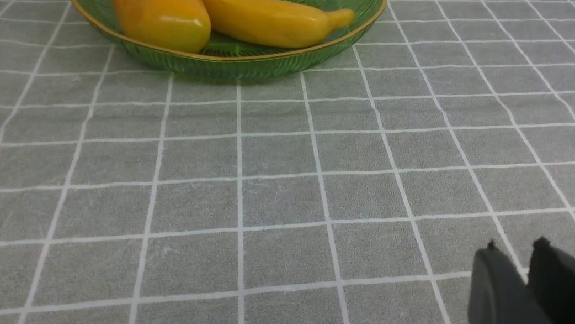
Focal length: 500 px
Please compare the point at (110, 240) and the point at (130, 17) and say which is nearer to the camera. The point at (110, 240)
Please compare the point at (523, 168) and the point at (435, 260) and say which is nearer to the camera. The point at (435, 260)
Please compare the point at (265, 310) and the point at (566, 99) and say which is nearer to the camera. The point at (265, 310)
What distance separates the point at (77, 77) from the camera? (Unit: centimetres) Roughly is fine. About 37 cm
How far would I have to move to get from the point at (435, 260) to the point at (110, 240) in a straight line? (Unit: centimetres) Roughly is fine. About 17 cm
